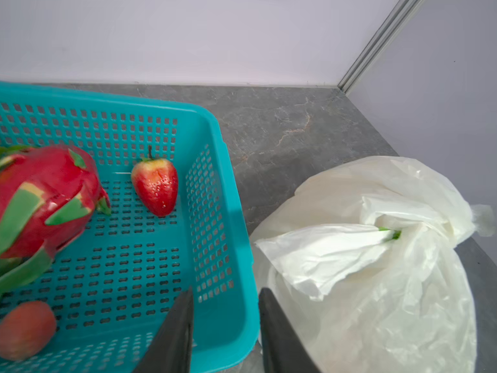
The gripper must shift which way to line up with the strawberry, left or right? That's left.
The gripper must shift which way to line up with the dragon fruit, left or right? That's left.
Along the line the hand is pointing, how far ahead of the fingertips does the dragon fruit lie (cm)? Approximately 10.4 centimeters.
Along the direction of approach, how far does the strawberry lie ahead of the tips (cm)? Around 19.0 centimeters to go.
